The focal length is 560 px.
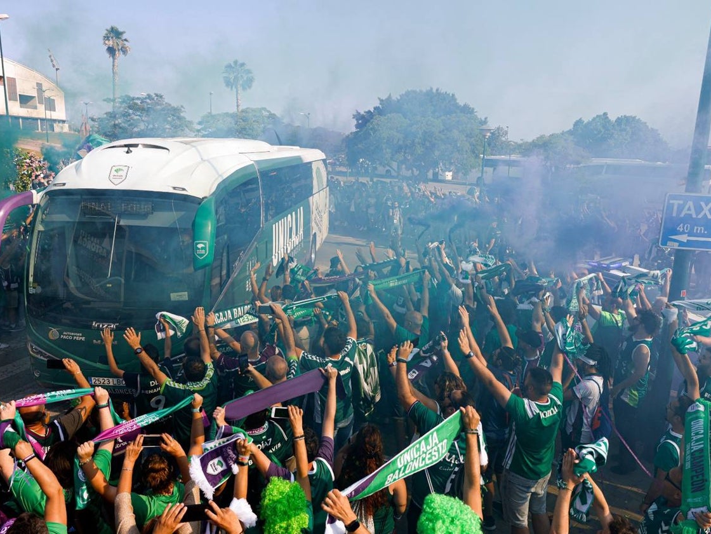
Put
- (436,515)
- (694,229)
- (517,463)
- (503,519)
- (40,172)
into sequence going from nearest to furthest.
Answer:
(436,515) < (517,463) < (503,519) < (694,229) < (40,172)

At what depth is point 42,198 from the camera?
7.35 m

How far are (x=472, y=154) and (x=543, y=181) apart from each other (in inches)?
533

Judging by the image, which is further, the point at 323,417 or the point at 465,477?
the point at 323,417

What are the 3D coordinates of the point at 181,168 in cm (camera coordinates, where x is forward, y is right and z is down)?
(769, -238, -136)

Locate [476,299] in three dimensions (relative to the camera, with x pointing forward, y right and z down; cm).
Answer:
(785, 171, 45)

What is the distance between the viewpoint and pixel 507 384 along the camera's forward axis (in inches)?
199

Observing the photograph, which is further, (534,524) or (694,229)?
(694,229)

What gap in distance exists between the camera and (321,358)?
16.5 feet

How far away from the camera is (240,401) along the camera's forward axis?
392 centimetres

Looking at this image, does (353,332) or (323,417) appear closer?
(323,417)

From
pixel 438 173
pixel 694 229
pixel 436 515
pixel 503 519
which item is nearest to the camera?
pixel 436 515

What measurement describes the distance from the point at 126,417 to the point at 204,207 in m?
2.84

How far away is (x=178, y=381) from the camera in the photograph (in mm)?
4887

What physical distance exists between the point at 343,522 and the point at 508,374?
284 centimetres

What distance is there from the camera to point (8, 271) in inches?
388

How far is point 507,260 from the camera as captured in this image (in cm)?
1113

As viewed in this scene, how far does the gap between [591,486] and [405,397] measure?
1.37m

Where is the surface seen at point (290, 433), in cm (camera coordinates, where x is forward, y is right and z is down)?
(439, -51, 131)

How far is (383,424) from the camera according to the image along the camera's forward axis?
680 cm

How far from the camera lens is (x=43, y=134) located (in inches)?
1252

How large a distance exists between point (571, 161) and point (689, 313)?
19.0 metres

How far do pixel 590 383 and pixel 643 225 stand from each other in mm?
16893
